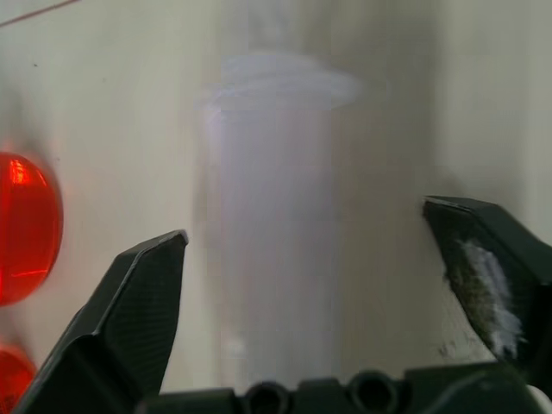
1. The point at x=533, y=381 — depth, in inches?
2.5
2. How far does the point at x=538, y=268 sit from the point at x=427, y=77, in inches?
2.6
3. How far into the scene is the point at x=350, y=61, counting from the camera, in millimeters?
107
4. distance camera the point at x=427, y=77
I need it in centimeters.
10.2
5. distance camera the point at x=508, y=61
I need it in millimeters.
94
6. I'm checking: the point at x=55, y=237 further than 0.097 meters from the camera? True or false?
true
